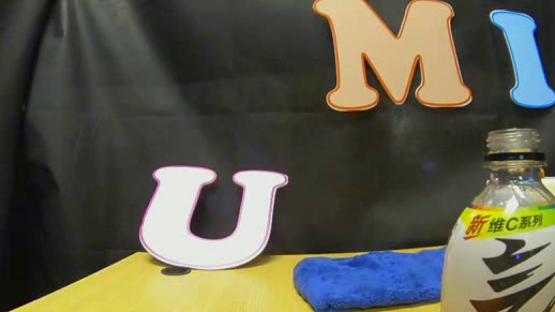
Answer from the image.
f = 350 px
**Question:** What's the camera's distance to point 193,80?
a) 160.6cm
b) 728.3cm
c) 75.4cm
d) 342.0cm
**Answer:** c)

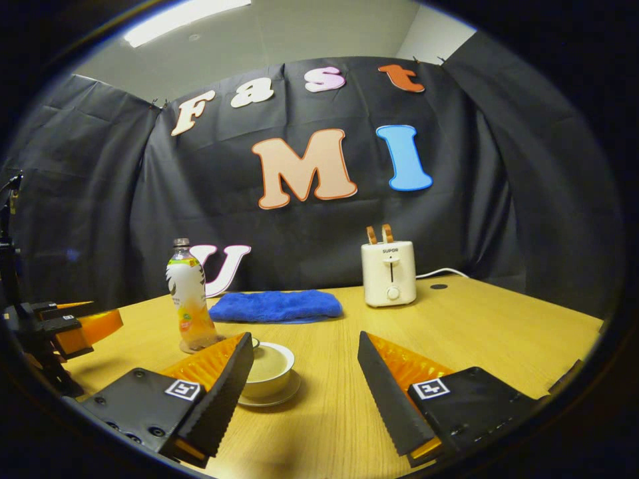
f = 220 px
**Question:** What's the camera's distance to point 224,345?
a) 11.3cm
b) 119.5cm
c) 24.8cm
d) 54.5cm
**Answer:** a)

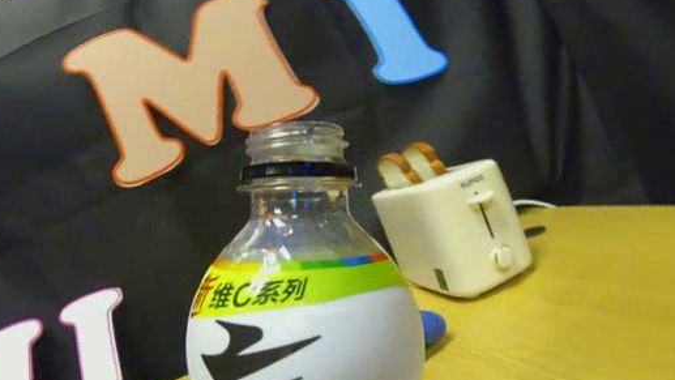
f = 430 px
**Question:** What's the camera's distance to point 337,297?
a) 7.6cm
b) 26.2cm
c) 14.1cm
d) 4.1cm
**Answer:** a)

